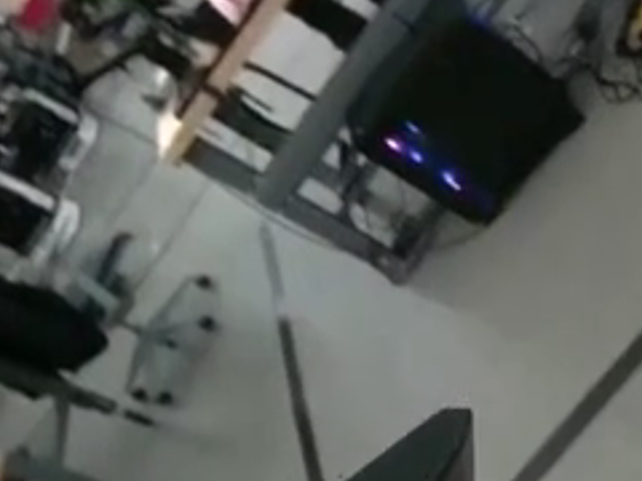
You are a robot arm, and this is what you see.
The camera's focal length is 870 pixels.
For the log: distance between the spot at pixel x=480, y=452 and the spot at pixel x=597, y=199?
(a) 147 cm (b) 72 cm (c) 304 cm
(b)
What's the distance between the spot at pixel x=209, y=359 and the spot at pixel x=169, y=204?
(a) 65 cm (b) 97 cm (c) 43 cm
(b)
How much is the distance from the spot at pixel x=381, y=476 to the spot at pixel x=576, y=305?
(a) 206 cm (b) 109 cm
(a)
what depth is the spot at pixel x=169, y=204 at
(a) 723 cm (b) 454 cm (c) 179 cm (d) 285 cm
(b)
the spot at pixel x=597, y=199 vs the spot at pixel x=381, y=476, which is further away
(a) the spot at pixel x=597, y=199 (b) the spot at pixel x=381, y=476
(a)
Between the spot at pixel x=480, y=452 and the spot at pixel x=209, y=359, which is further from where the shot was taken?
(a) the spot at pixel x=209, y=359 (b) the spot at pixel x=480, y=452
(a)
Now determine: the spot at pixel x=576, y=305 or the spot at pixel x=442, y=153, which is farther from the camera?
(a) the spot at pixel x=576, y=305 (b) the spot at pixel x=442, y=153
(b)
